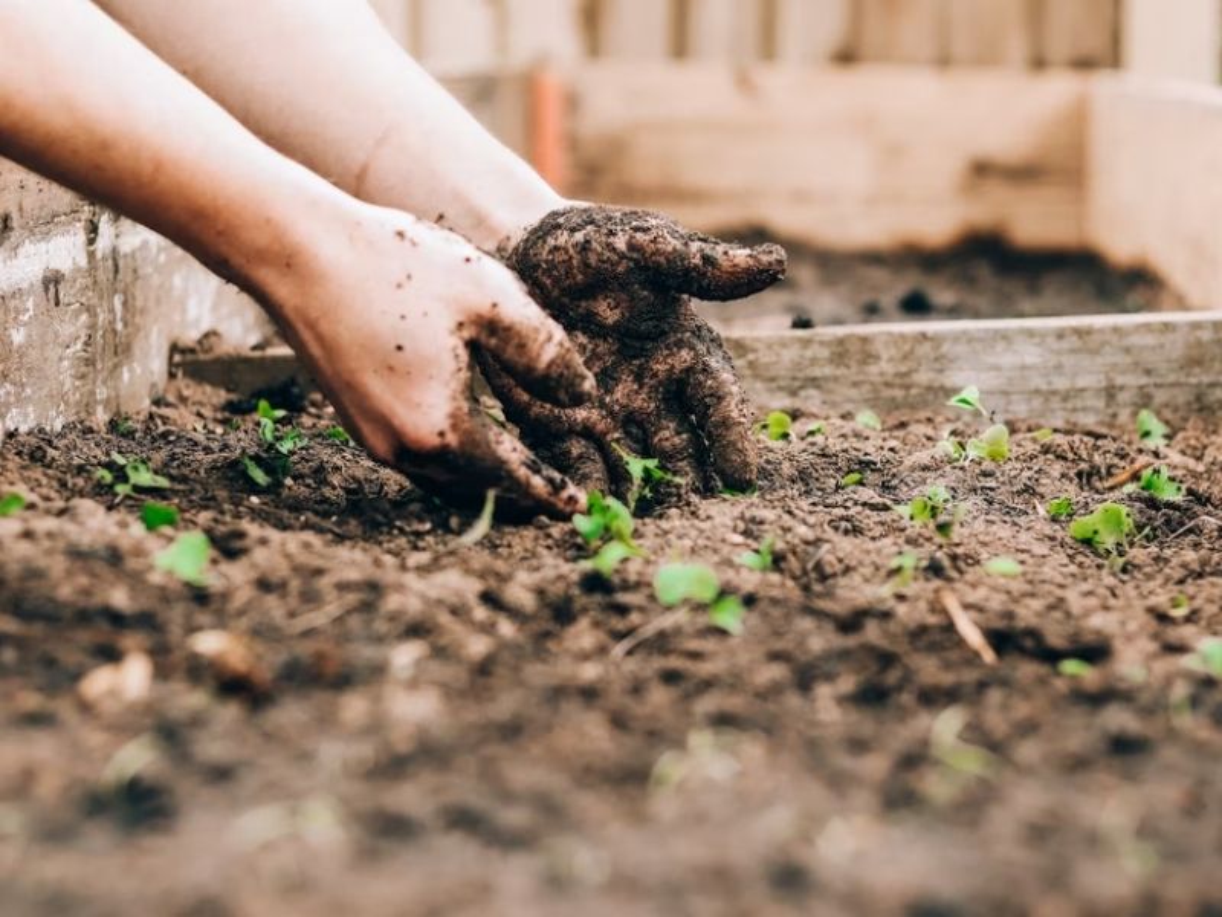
the sprout in soil at x=698, y=593 max extent - 49 millimeters.
distance camera to the sprout in soil at x=698, y=593 - 1169 millimeters.
